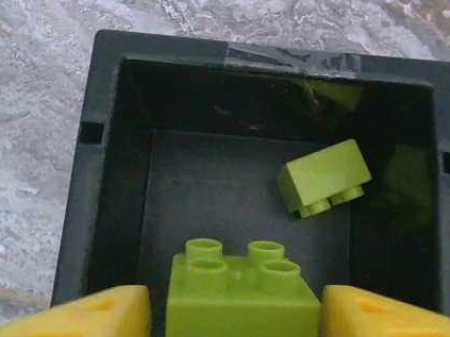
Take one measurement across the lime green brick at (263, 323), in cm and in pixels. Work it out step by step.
Actual size: about 3.2 cm
Edge pixels: (166, 320), (320, 326)
Size in the image = sqrt((320 - 166)^2 + (326 - 320)^2) = 154 px
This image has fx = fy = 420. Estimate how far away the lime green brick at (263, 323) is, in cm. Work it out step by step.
Depth = focal length * actual size / size in the image = 420 * 3.2 / 154 = 8.7 cm
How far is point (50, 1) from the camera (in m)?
0.220
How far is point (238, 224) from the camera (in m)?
0.197
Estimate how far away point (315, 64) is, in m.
0.134
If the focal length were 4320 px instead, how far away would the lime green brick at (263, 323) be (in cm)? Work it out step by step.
Depth = focal length * actual size / size in the image = 4320 * 3.2 / 154 = 89.8 cm
